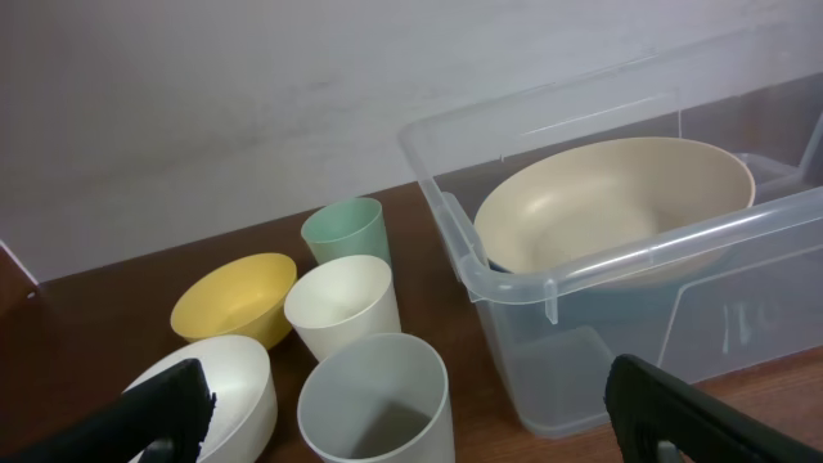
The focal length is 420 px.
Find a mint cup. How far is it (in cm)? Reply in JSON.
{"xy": [341, 219], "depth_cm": 40.1}
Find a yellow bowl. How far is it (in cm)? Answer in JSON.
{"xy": [229, 304], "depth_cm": 43.0}
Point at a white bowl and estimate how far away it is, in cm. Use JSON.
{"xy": [233, 355], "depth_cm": 32.6}
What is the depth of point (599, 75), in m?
0.394
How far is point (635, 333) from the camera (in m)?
0.207
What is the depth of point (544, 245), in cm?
37.9
